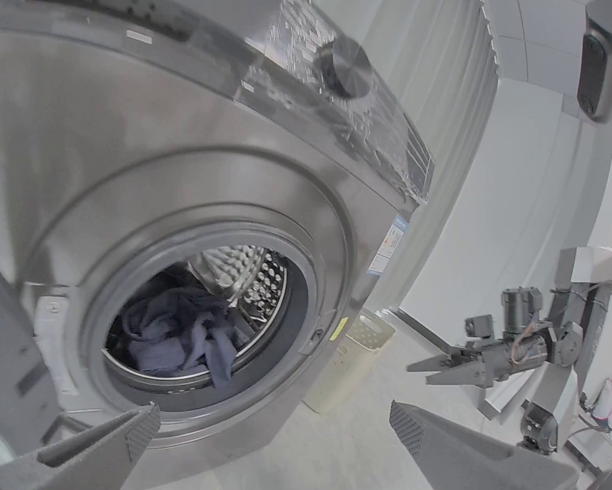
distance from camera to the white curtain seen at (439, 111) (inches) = 56.0
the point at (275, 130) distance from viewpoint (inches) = 7.5
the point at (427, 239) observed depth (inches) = 86.8
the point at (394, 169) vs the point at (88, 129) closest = point at (88, 129)
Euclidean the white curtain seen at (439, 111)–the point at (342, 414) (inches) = 70.5
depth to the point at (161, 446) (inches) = 10.6
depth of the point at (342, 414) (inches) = 33.1
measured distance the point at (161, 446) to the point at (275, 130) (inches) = 18.6
